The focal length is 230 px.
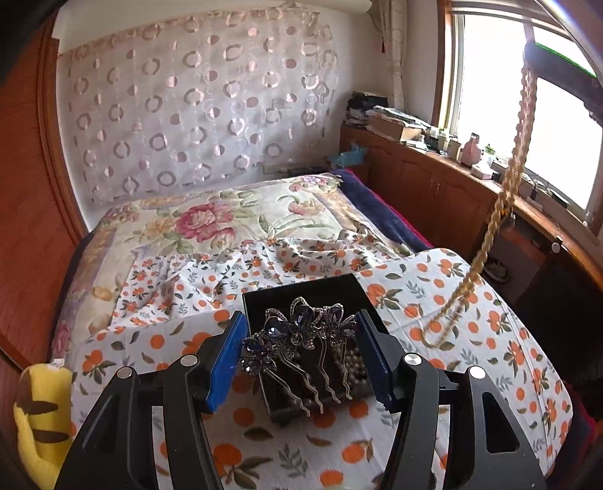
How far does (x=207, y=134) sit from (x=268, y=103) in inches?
21.56

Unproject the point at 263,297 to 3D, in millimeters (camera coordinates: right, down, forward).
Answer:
(-40, 43, 240)

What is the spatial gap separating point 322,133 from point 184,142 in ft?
3.92

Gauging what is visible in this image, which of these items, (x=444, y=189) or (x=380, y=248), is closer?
(x=380, y=248)

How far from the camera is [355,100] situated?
169.5cm

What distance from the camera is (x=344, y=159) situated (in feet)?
5.42

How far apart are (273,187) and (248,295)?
3.408 ft

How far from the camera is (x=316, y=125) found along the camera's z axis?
180.4cm

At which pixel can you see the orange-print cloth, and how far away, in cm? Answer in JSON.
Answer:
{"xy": [470, 320], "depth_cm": 27.0}

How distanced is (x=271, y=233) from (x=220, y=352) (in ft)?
2.68

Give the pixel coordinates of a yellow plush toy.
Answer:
(36, 411)

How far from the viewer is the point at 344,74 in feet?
5.17

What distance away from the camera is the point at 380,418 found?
0.18 m

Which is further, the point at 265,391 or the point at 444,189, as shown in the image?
the point at 444,189

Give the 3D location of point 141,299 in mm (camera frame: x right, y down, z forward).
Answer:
(-499, 136, 593)

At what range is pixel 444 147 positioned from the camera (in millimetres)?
1335

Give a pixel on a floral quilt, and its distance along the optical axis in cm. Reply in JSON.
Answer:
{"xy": [210, 219], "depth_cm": 94.4}

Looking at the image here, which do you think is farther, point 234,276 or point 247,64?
point 247,64

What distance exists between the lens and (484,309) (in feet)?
0.93

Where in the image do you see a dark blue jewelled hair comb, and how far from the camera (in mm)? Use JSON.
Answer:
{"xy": [301, 332], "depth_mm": 111}

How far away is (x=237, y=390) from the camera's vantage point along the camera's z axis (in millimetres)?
205

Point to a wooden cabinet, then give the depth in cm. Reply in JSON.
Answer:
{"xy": [433, 188], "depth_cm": 125.6}

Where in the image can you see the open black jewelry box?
[301,292]
